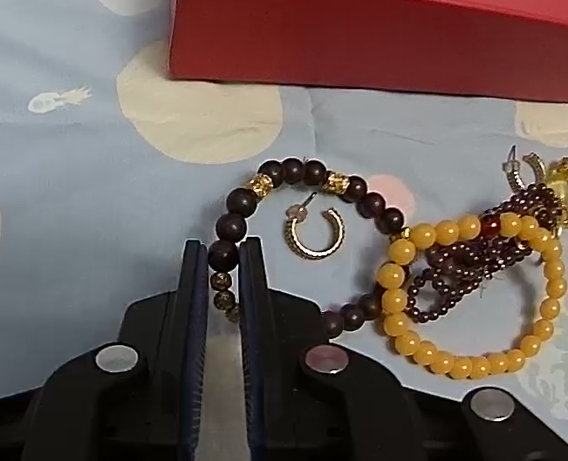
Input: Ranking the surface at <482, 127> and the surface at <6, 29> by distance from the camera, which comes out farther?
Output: The surface at <482, 127>
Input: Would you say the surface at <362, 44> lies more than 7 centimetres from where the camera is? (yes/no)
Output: Yes
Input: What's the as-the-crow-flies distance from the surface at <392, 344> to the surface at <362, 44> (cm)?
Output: 9.2 centimetres
